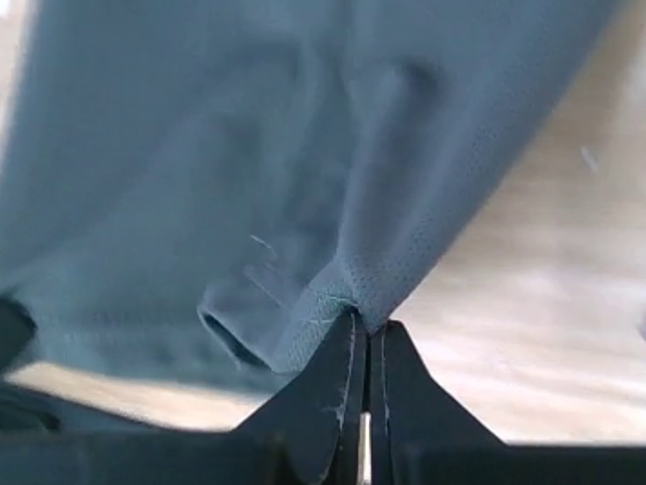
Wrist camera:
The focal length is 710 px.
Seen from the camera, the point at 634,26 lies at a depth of 20.2 cm.
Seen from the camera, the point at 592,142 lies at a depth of 21.8 cm.
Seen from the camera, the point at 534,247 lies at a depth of 23.8 cm.
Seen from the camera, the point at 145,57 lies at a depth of 28.7 cm.
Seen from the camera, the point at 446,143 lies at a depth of 23.1 cm.
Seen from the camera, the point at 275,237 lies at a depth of 26.2 cm.
